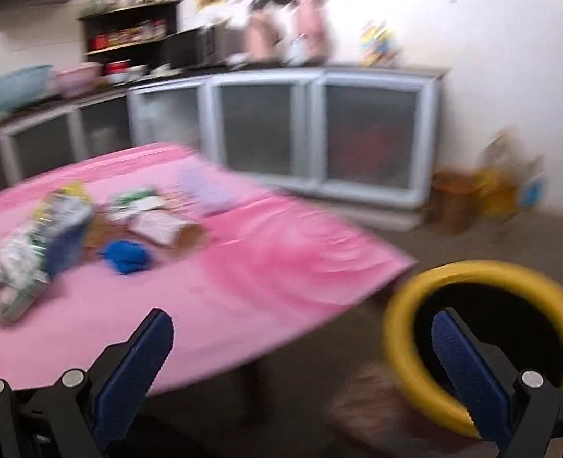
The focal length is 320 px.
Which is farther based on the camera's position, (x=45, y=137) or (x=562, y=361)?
(x=45, y=137)

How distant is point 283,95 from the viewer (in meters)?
1.40

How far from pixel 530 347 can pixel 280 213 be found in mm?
429

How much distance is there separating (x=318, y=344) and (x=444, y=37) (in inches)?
66.60

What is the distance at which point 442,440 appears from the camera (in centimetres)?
27.3

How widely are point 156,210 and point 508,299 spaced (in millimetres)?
526

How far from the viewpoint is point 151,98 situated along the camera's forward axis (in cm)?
176.5

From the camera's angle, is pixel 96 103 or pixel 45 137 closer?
pixel 45 137

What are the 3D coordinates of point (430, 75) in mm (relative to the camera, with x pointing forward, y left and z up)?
(1081, -595, 618)

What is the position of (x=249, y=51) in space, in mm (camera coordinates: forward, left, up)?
(1687, 203, 1046)

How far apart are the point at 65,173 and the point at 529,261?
5.981 feet

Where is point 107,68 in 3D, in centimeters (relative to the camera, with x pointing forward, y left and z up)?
(205.2, 142.5, 125.9)

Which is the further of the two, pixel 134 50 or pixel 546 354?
pixel 134 50

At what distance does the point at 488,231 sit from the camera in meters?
1.39

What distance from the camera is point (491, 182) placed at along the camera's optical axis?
145.3 cm

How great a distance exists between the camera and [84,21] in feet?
5.63

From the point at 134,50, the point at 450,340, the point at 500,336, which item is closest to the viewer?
the point at 450,340

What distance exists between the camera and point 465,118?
1.55 metres

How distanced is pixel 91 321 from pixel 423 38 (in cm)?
191.9

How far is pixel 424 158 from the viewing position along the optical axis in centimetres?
126.4

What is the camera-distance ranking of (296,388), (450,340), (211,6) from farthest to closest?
(211,6), (296,388), (450,340)

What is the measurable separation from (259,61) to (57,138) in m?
1.23

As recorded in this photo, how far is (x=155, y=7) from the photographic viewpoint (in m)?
1.96
